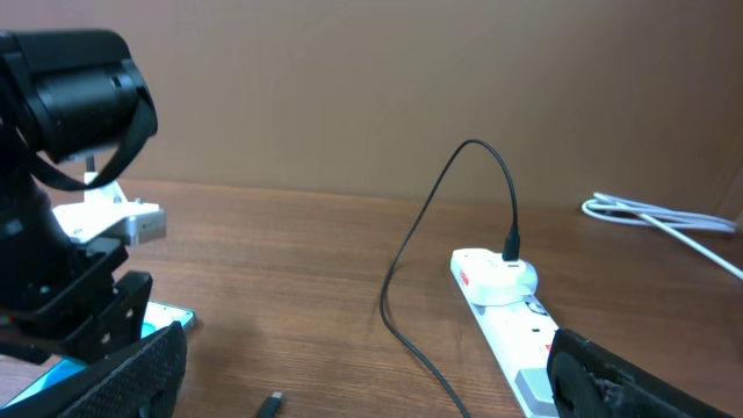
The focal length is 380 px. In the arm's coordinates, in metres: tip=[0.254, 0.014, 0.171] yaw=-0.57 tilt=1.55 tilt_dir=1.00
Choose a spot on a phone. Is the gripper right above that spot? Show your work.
Phone: pixel (160, 314)
Spot straight below the gripper: below the picture
Offset right in the picture ≈ -0.189 m
Offset up in the picture ≈ 0.202 m
Picture right, in the arm's axes = (cos(yaw), sin(yaw)) = (cos(-0.57), sin(-0.57)) = (0.842, -0.540)
Picture up, in the arm's axes = (-sin(yaw), cos(yaw)) = (0.540, 0.842)
Move = offset right · picture right + offset up · picture up = -0.189 · (0.842, -0.540) + 0.202 · (0.540, 0.842) = (-0.050, 0.272) m
Goal = tip + move = (0.254, 0.014) + (-0.050, 0.272) = (0.204, 0.286) m
Length of the move = √((-0.050)² + 0.272²) = 0.277 m
Lined up (within 0.02 m)? 0.277 ≥ 0.02, so no
